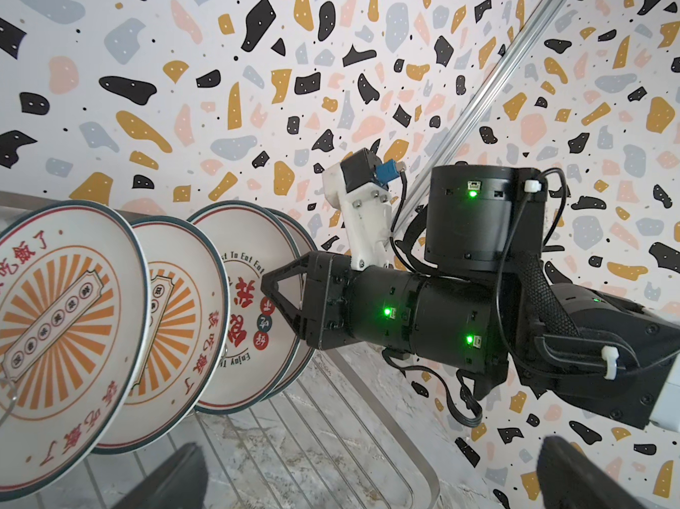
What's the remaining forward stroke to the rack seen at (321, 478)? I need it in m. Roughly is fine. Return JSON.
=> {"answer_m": 0.19}
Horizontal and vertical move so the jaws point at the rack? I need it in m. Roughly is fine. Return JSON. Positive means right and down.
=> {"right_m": -0.05, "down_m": 0.29}
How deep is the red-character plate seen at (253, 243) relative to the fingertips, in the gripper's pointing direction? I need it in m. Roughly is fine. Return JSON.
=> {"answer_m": 0.27}
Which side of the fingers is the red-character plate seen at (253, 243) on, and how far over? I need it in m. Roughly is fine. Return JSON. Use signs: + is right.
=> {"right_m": -0.12}
